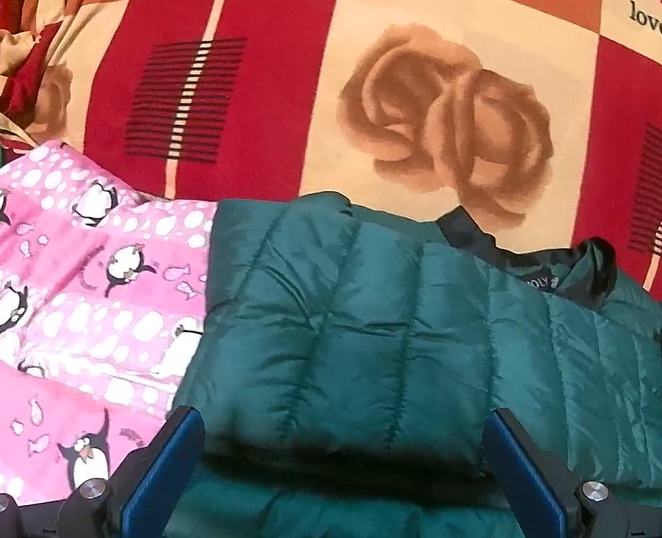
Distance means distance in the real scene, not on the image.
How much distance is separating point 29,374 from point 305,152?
0.294 metres

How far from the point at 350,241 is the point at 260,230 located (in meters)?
0.058

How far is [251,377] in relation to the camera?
0.168 m

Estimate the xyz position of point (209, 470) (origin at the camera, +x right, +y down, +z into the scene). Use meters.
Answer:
(-0.056, 0.089, 0.147)

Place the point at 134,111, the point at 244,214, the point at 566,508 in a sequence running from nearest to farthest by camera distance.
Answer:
the point at 566,508 → the point at 244,214 → the point at 134,111

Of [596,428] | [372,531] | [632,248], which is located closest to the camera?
[372,531]

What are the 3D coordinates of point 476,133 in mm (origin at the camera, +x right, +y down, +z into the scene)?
(129, -126, 310)

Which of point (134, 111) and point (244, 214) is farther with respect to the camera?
point (134, 111)

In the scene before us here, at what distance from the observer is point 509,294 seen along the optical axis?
23.7 centimetres

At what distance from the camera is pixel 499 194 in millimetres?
318

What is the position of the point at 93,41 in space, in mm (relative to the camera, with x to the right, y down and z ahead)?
(-292, -294, 338)

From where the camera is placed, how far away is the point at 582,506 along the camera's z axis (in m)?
0.056

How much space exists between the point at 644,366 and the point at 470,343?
0.566ft

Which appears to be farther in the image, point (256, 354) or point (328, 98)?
point (328, 98)

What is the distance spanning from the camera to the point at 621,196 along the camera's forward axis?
0.296 m

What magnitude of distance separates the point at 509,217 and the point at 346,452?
26.8cm

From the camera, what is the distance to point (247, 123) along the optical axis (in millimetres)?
339

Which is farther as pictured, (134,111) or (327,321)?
(134,111)

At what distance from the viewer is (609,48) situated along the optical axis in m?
0.258

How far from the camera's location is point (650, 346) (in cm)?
23.0

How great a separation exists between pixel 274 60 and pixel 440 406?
0.333 metres

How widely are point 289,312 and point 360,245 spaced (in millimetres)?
73

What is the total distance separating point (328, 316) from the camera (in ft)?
0.661
